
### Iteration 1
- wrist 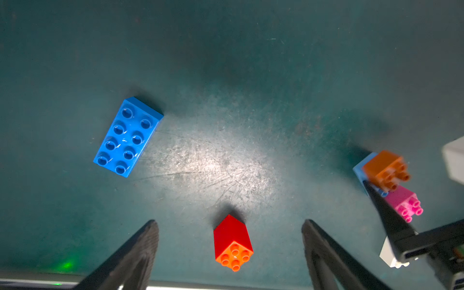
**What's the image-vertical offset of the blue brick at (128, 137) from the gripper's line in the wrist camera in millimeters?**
up 27 mm

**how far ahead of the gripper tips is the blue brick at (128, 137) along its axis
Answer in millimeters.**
67 mm


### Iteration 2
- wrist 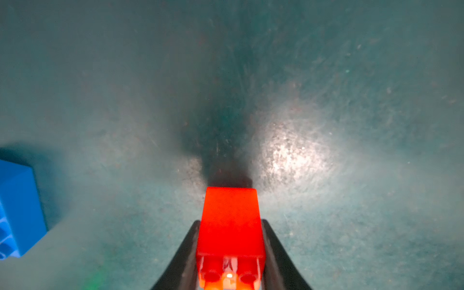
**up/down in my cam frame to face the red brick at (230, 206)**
up


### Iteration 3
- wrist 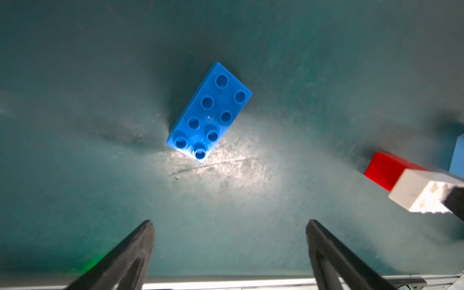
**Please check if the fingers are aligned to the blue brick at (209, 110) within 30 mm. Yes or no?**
no


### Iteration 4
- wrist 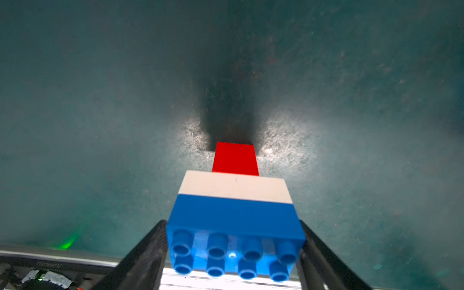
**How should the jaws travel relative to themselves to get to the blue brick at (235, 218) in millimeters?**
right 2 mm, up 24 mm and back 10 mm


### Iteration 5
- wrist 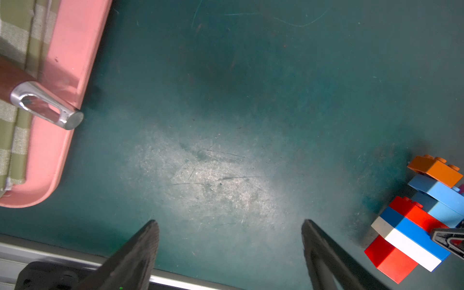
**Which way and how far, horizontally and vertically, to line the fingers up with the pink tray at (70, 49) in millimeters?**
left 132 mm and up 91 mm

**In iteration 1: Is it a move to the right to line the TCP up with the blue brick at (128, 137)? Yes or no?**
no

